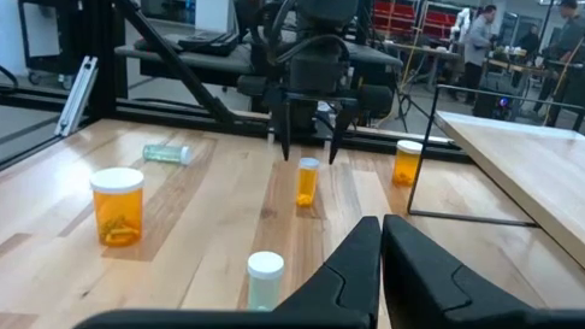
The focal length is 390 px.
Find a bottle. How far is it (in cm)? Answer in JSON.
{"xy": [169, 153], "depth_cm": 58.0}
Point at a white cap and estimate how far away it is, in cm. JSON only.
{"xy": [120, 180], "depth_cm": 36.3}
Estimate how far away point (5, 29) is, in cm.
352.1
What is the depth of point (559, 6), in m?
4.409
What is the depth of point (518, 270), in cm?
45.3
